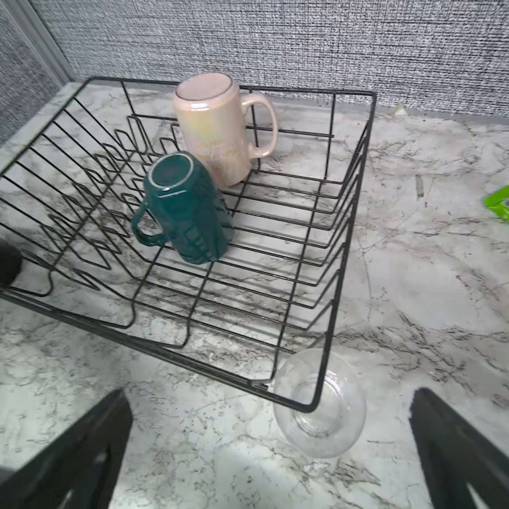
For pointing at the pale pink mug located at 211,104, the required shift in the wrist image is up.
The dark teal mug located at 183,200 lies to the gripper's left.
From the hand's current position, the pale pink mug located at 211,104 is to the left.
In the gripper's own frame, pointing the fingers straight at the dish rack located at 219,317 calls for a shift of 0.066 m left and 0.144 m down.
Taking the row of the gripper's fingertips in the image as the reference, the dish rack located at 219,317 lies above it.
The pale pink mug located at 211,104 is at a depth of 0.337 m.
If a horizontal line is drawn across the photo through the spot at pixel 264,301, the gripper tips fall below it.
